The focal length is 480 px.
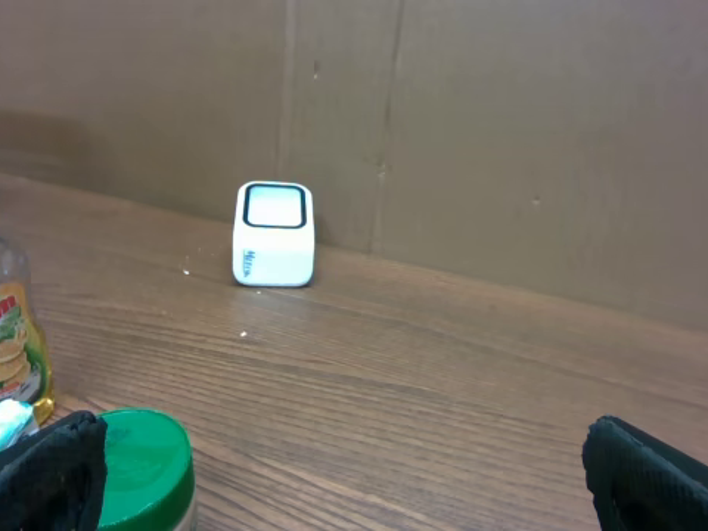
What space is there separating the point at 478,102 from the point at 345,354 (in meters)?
0.33

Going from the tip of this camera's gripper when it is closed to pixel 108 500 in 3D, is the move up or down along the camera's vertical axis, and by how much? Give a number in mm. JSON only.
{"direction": "down", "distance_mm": 57}

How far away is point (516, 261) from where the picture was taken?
1.969ft

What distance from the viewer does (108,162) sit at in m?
0.76

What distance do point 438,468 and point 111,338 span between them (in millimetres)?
302

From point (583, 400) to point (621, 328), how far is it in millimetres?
173

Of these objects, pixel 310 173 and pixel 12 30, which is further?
pixel 12 30

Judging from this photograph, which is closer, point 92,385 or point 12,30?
point 92,385

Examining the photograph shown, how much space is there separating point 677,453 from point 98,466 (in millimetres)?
104

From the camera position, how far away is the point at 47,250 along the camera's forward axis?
57.2 centimetres

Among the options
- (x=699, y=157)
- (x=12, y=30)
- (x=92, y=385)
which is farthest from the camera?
(x=12, y=30)

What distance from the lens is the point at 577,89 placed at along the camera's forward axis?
0.51 m

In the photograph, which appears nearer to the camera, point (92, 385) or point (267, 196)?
point (92, 385)

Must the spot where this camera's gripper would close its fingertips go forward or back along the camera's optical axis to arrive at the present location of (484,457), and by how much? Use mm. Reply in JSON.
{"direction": "forward", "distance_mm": 249}

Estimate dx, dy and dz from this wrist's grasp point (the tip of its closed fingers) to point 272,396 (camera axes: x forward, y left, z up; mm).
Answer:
(285, 65, -69)

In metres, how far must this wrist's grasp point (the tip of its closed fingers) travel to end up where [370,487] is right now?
0.24

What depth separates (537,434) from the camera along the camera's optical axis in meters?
0.37

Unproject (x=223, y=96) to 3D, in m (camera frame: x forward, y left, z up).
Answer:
(0.651, 0.178, 0.230)

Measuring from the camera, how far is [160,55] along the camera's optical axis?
660 millimetres

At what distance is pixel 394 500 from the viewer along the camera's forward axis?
0.994ft

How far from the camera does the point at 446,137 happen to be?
0.57m

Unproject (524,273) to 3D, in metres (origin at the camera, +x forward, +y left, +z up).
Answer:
(0.603, -0.216, -0.010)

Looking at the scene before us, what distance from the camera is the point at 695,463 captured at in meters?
0.07

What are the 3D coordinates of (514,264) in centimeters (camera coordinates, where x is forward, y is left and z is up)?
(60.3, -20.3, 0.1)

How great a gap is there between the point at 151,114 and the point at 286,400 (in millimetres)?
520

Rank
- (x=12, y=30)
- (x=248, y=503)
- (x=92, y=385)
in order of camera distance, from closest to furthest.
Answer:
1. (x=248, y=503)
2. (x=92, y=385)
3. (x=12, y=30)

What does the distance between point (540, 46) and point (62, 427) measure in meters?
0.56
